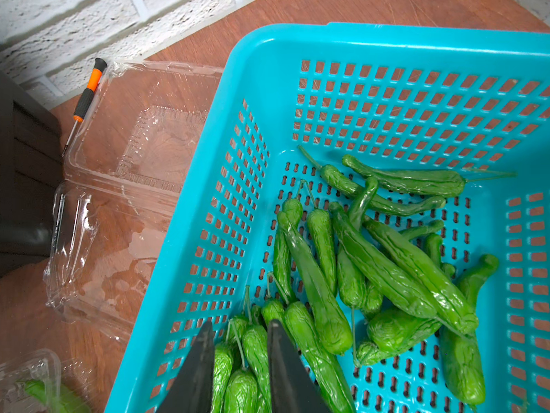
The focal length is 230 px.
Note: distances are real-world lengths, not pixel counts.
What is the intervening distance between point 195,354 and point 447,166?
23.8 cm

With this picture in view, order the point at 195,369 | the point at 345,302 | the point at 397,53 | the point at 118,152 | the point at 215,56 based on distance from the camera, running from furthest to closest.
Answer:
the point at 215,56 > the point at 118,152 > the point at 345,302 > the point at 397,53 > the point at 195,369

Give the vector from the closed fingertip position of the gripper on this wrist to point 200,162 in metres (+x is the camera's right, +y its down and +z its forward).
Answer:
(-0.036, -0.076, 0.044)

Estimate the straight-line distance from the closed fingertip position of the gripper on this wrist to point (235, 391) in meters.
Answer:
0.093

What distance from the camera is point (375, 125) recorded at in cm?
21.2

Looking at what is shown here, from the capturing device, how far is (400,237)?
0.614 ft

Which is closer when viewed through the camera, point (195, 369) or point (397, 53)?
point (195, 369)

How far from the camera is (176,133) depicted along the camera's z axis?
0.269 meters

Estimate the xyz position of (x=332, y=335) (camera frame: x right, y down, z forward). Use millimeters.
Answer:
(37, 81, 163)

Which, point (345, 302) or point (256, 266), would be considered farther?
point (256, 266)

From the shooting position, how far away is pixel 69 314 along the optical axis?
0.211m

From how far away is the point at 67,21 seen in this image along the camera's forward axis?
0.862 feet

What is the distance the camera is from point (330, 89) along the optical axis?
195mm

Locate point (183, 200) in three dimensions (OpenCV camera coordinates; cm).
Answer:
(-5.5, -0.3, 13.2)

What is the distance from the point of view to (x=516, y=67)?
0.149m

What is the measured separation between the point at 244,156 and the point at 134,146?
17.4 centimetres

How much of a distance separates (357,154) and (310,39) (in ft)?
0.348

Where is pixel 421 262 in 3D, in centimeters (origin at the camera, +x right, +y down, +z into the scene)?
(10.1, 3.6, 17.6)

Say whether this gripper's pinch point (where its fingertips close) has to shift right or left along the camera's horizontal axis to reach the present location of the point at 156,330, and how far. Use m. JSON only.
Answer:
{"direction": "left", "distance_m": 0.050}

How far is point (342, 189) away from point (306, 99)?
0.262 feet

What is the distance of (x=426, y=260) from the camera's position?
0.577ft

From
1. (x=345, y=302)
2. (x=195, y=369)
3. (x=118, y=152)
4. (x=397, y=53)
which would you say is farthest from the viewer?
(x=118, y=152)

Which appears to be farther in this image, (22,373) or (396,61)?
(22,373)

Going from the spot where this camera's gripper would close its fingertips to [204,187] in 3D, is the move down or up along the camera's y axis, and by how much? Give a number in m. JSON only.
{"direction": "up", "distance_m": 0.061}

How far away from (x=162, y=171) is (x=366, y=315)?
24.0 cm

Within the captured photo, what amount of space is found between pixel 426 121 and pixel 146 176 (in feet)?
0.888

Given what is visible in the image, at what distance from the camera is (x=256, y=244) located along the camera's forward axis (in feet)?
0.731
